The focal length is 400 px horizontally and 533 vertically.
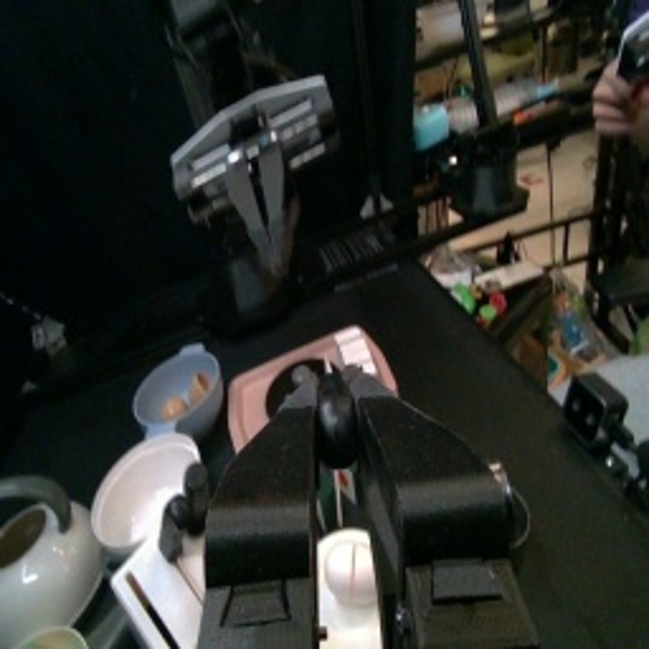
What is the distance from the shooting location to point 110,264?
0.757m

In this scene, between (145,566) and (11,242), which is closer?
(145,566)

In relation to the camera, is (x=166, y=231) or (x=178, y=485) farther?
(x=166, y=231)

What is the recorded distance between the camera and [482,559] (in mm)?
72

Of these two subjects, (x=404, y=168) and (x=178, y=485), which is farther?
(x=404, y=168)

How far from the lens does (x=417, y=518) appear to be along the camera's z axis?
71 mm

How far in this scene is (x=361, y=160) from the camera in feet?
2.718

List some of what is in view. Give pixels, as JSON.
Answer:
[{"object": "white egg", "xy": [343, 553]}]

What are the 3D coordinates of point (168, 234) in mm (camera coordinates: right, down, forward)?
(-303, -135, 764)

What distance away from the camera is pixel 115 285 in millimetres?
774

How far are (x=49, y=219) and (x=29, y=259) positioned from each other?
0.240 feet

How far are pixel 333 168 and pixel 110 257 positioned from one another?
455 millimetres

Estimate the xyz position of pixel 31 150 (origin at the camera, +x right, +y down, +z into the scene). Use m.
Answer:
(-0.492, -0.222, 0.657)

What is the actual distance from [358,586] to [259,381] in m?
0.295

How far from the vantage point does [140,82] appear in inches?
26.07

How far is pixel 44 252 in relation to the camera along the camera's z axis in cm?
72.0

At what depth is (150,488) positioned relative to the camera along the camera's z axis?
0.454 metres
